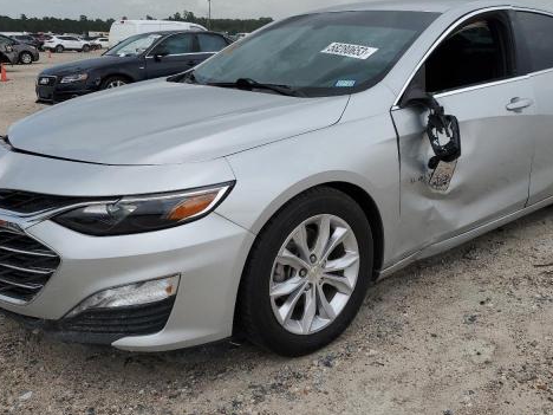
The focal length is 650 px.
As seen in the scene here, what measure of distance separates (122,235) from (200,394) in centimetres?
80

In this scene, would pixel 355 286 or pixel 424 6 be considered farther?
pixel 424 6

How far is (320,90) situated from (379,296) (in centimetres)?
120

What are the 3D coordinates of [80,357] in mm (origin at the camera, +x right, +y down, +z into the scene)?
(-900, 690, 3052)

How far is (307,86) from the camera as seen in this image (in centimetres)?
332

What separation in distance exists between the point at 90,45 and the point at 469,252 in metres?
55.6

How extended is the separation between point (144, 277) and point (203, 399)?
640mm

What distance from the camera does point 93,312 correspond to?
8.16 feet

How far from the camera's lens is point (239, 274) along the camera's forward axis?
2592mm

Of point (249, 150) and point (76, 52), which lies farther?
point (76, 52)

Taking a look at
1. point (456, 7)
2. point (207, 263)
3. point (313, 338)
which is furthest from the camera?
point (456, 7)

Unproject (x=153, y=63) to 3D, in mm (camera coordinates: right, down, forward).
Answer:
(-2094, -2446, 11019)

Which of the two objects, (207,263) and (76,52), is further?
(76,52)

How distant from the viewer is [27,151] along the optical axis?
2849 mm

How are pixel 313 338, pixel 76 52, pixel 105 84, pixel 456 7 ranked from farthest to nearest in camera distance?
pixel 76 52, pixel 105 84, pixel 456 7, pixel 313 338

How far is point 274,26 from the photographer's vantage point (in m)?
4.30

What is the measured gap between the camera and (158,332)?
2.55 meters

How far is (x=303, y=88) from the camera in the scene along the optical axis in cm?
331

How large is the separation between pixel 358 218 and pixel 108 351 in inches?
51.6

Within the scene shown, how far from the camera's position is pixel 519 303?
351 cm

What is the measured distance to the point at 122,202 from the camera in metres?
2.43

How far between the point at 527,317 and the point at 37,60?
34.1 metres

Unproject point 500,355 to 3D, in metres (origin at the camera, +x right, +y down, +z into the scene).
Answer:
(1.03, 0.68, 3.00)
